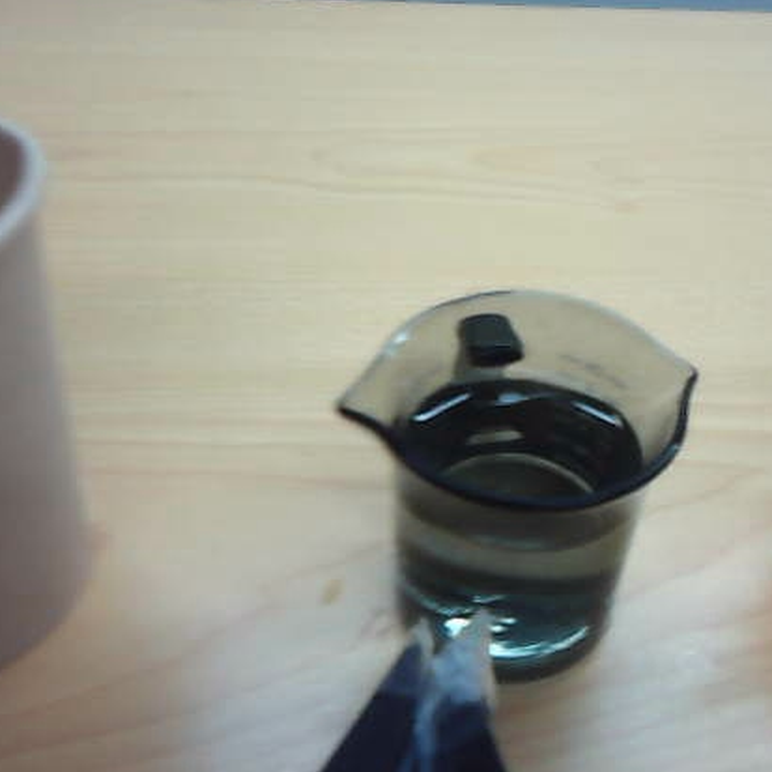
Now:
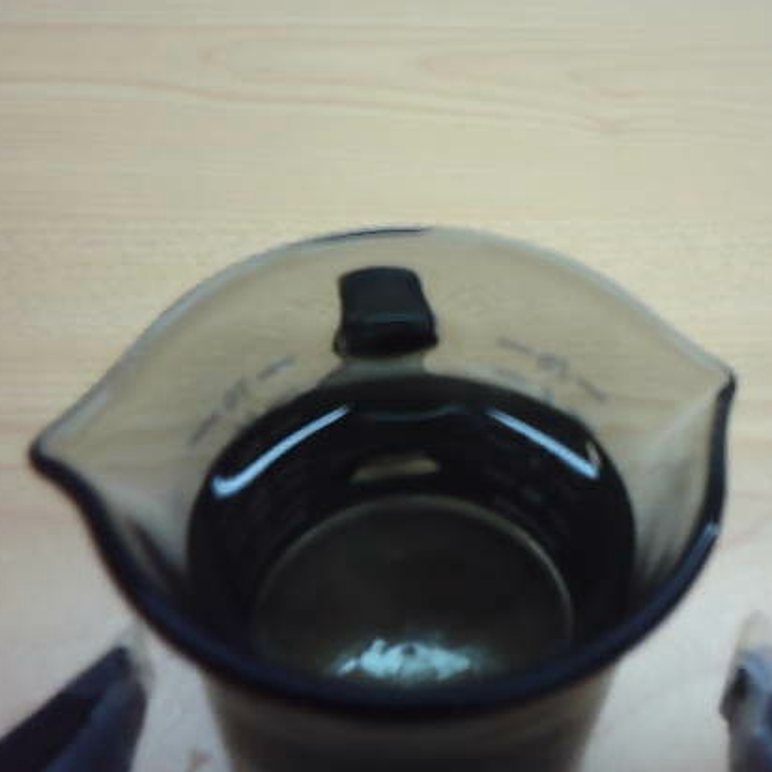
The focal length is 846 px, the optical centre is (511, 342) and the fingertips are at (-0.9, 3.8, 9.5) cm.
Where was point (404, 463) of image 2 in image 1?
[500, 432]
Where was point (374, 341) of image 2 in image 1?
[488, 357]
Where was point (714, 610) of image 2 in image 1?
[697, 535]
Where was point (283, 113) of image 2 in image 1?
[379, 200]
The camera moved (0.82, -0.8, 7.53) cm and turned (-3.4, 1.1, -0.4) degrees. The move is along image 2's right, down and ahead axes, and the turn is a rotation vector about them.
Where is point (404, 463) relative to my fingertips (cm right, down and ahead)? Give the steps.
In image 1: (500, 432)
Lens distortion: small
With the camera's turn undone = (500, 432) rotated by (3.4, -1.1, 0.4) degrees = (483, 381)
Disparity in y = 381 - 463 = -82 px
Pixels from centre = 381 - 342 = 39 px
Depth = (focal length * move down - pixels from centre * move ahead) / disparity = (846 * (-0.8) - 39 * 7.53) / (-82) = (-676.8 - 293.67) / (-82) = -970.47 / (-82) = 11.8 cm
Right of the camera = (x - centre x) * depth / focal length = (404 - 511) * 11.8 / 846 = -1.5 cm
Down from the camera = (y - centre y) * depth / focal length = (463 - 342) * 11.8 / 846 = 1.7 cm
Offset = (right, down, depth) - fingertips = (-1.5, 1.7, 11.8) - (-0.9, 3.8, 9.5) = (-0.6, -2.1, 2.3) cm
Between the fingers? no
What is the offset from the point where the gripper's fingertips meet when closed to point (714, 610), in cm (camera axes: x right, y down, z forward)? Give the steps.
In image 1: (697, 535)
Lens distortion: small
With the camera's turn undone = (697, 535) rotated by (3.4, -1.1, 0.4) degrees = (677, 483)
Disparity in y = 483 - 610 = -127 px
Pixels from centre = 483 - 342 = 141 px
Depth = (focal length * move down - pixels from centre * move ahead) / disparity = (846 * (-0.8) - 141 * 7.53) / (-127) = (-676.8 - 1061.73) / (-127) = -1738.53 / (-127) = 13.7 cm
Right of the camera = (x - centre x) * depth / focal length = (714 - 511) * 13.7 / 846 = 3.3 cm
Down from the camera = (y - centre y) * depth / focal length = (610 - 342) * 13.7 / 846 = 4.3 cm
Offset = (right, down, depth) - fingertips = (3.3, 4.3, 13.7) - (-0.9, 3.8, 9.5) = (4.2, 0.5, 4.2) cm
Between the fingers? no
